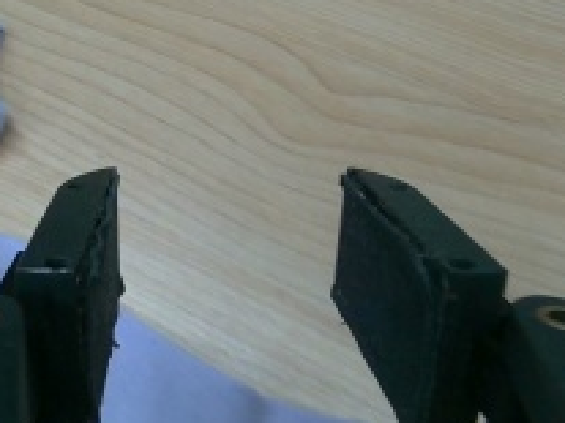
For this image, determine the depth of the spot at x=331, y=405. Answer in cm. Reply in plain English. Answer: The distance between the lens and the spot at x=331, y=405 is 15 cm.
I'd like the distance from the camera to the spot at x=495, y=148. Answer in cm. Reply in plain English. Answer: Measured from the camera, the spot at x=495, y=148 is 19 cm away.
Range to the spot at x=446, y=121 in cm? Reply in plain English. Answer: From where the picture was taken, the spot at x=446, y=121 is about 20 cm away.
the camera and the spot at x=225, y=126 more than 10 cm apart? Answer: Yes
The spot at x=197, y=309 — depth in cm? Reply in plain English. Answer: Relative to the camera, the spot at x=197, y=309 sits at a depth of 17 cm.
